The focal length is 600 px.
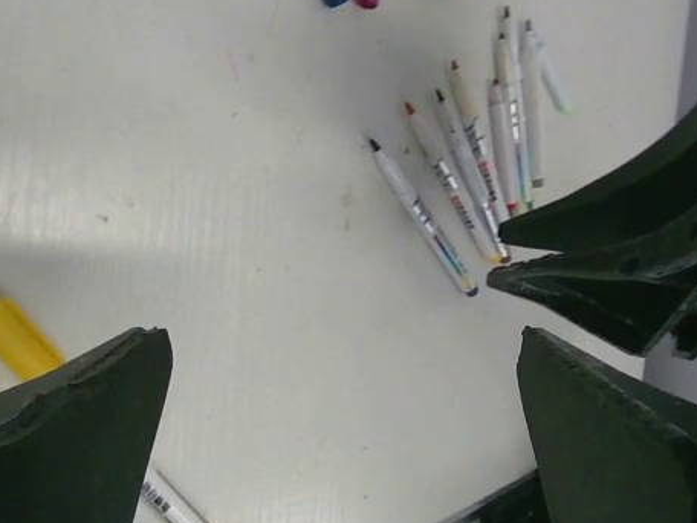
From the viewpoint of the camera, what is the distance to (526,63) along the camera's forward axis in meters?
0.40

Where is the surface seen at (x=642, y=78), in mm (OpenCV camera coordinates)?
(289, -180, 591)

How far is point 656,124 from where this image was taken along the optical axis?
0.64m

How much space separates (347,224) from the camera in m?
0.29

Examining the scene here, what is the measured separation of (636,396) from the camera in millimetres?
96

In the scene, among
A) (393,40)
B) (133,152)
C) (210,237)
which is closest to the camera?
(133,152)

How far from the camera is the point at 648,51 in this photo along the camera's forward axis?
59.7cm

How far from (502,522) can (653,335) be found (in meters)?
0.26

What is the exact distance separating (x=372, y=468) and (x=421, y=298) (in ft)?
0.33

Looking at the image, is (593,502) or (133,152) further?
(133,152)

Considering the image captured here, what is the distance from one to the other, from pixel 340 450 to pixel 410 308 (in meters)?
0.09

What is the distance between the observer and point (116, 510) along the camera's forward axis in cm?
11.6

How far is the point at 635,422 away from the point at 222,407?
0.19 metres

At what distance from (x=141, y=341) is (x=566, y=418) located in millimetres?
89

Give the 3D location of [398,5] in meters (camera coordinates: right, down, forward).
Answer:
(0.025, -0.129, 0.303)

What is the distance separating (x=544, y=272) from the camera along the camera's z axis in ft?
0.89

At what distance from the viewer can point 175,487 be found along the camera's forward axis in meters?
0.23

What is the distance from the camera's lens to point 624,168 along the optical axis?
0.875ft

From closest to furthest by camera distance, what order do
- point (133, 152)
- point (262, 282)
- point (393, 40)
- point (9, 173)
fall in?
point (9, 173) < point (133, 152) < point (262, 282) < point (393, 40)

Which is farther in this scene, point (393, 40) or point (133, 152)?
point (393, 40)

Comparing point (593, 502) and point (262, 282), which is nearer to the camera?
point (593, 502)

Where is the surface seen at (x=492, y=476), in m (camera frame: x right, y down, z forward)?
(0.107, 0.160, 0.445)

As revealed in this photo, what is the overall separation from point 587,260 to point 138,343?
0.20 metres
